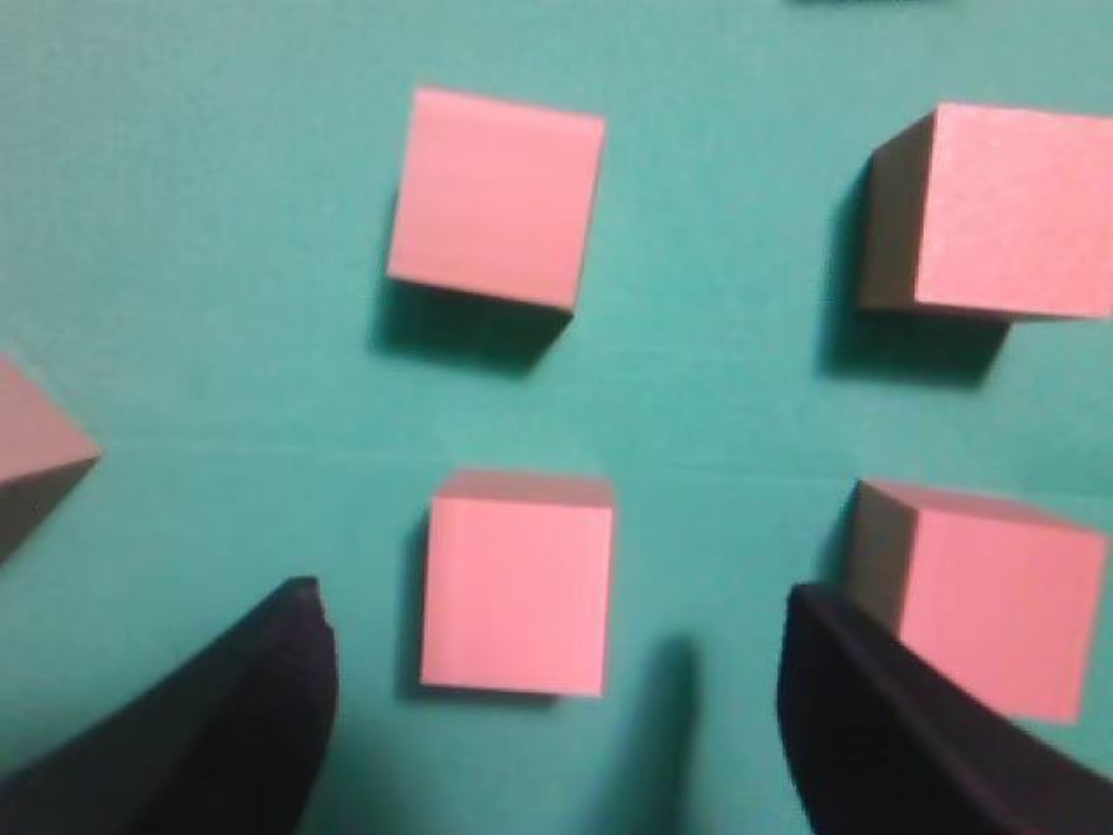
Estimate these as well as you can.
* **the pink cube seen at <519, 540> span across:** 0.03 m
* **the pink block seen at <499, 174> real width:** 0.03 m
